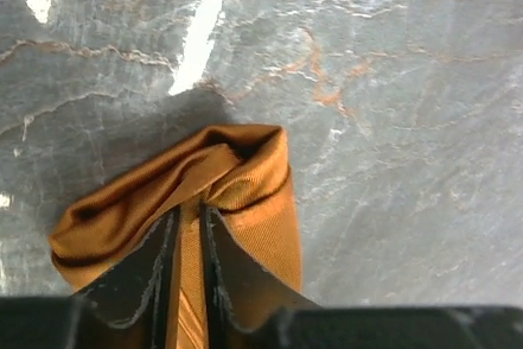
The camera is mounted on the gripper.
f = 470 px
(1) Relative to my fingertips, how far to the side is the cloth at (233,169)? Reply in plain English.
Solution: The TCP must translate sideways to align with the cloth, by 15 millimeters right.
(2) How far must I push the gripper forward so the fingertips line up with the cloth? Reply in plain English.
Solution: The fingertips would draw even with the cloth after a forward move of 17 millimeters.
